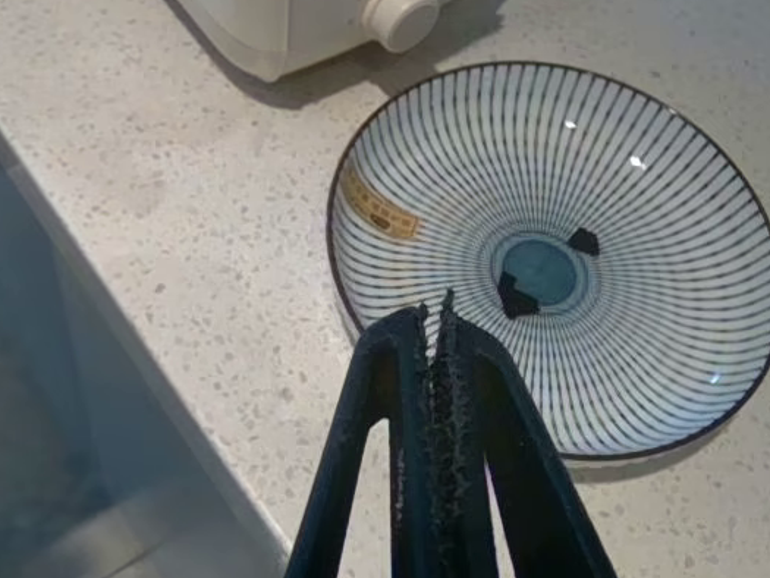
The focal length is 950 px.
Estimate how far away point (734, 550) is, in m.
0.36
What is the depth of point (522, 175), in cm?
40.8
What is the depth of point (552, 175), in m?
0.41
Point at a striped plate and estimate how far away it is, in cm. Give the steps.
Position in the image: (668, 345)
Edges: (353, 135), (769, 366)
Size in pixels = sqrt((769 - 353)^2 + (366 - 135)^2) = 476 px
Actual size ≈ 18.6 cm
Depth = focal length * actual size / size in pixels = 950 * 18.6 / 476 = 37.1 cm
